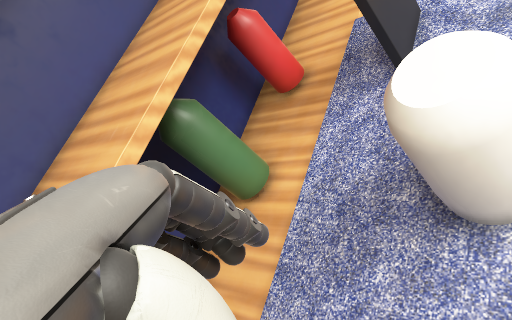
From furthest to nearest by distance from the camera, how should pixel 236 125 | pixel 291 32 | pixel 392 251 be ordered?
1. pixel 291 32
2. pixel 236 125
3. pixel 392 251

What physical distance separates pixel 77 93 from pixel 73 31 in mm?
125

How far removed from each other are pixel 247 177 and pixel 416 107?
49.6 centimetres

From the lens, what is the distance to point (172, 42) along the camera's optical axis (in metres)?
0.686

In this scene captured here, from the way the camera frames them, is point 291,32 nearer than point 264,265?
No

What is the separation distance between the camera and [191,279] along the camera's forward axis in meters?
0.079

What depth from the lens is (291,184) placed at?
87.0 cm

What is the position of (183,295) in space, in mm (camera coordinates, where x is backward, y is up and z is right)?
(-75, -26, -14)

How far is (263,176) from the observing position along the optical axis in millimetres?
904

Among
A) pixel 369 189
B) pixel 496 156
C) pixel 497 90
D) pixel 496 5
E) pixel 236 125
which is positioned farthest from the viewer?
pixel 236 125

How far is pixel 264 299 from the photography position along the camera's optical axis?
0.742 meters

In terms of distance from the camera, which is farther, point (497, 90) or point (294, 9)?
point (294, 9)

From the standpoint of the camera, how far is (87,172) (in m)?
0.593

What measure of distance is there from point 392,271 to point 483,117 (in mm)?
286

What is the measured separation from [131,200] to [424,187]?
24.46 inches

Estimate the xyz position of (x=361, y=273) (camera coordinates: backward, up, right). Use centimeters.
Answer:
(-62.1, -17.7, 16.5)

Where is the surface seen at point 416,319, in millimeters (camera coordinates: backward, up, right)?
(-533, -214, 215)

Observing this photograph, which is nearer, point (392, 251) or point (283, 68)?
point (392, 251)

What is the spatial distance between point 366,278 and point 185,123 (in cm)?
42.8

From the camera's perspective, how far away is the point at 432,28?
828mm

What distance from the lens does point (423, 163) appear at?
1.561 feet

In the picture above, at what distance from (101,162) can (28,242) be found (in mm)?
548

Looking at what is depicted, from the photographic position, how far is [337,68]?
100.0 centimetres
